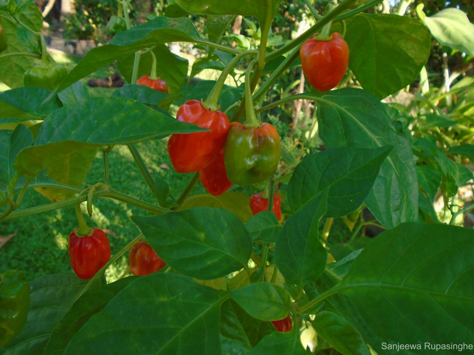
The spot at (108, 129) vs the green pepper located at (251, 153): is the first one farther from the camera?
no
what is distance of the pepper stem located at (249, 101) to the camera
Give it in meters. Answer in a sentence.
It's 0.309 m away.
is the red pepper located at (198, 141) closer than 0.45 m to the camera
yes
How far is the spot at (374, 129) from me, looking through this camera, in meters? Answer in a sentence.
Its depth is about 0.331 m.
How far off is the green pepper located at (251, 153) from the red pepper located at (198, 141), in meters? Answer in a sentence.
I get 0.034 m.
